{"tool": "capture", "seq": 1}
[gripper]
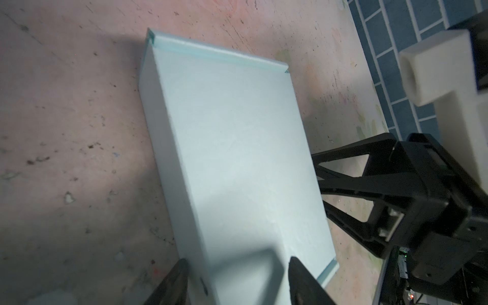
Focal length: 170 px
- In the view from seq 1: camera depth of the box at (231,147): 9.5 centimeters
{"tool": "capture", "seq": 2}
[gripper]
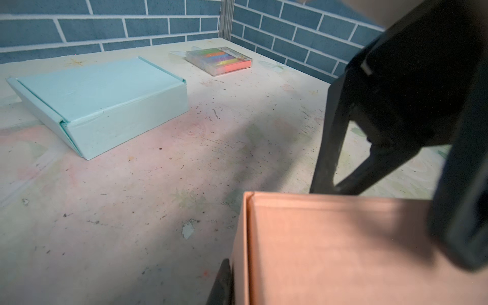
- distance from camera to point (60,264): 12.3 centimeters
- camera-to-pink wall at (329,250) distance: 5.1 centimeters
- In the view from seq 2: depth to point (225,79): 38.4 centimeters
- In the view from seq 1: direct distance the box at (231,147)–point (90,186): 7.5 centimeters
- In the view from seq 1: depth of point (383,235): 12.7 centimeters
